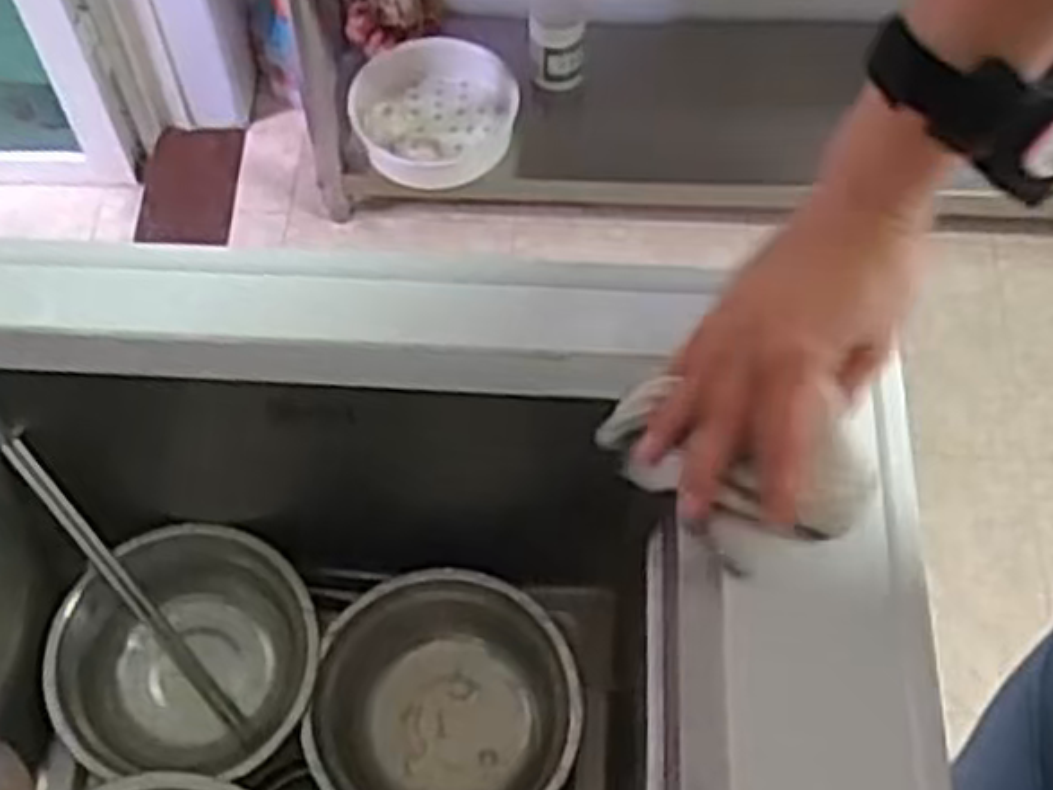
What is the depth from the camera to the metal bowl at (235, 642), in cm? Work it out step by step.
Edge pixels: (44, 651), (320, 651)
Actual size parallel to the image plane ≈ 16.7 cm
Size in pixels = 320 - 44 = 276 px
Focal length ≈ 1260 px
Depth = focal length × actual size / size in pixels = 1260 × 16.7 / 276 = 76.2 cm
